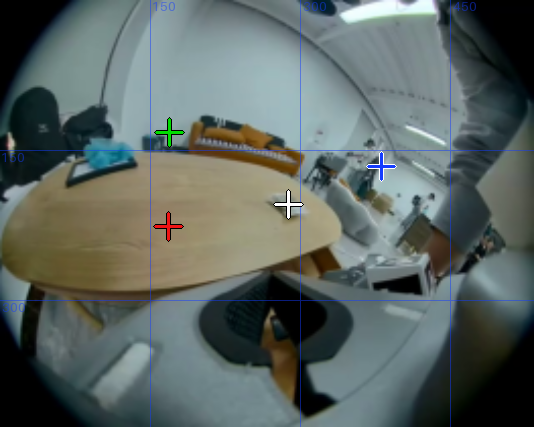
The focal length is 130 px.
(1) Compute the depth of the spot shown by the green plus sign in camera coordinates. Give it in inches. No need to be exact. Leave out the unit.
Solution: 58
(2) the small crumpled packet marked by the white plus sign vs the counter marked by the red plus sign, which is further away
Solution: small crumpled packet
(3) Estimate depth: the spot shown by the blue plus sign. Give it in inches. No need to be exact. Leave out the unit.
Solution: 179
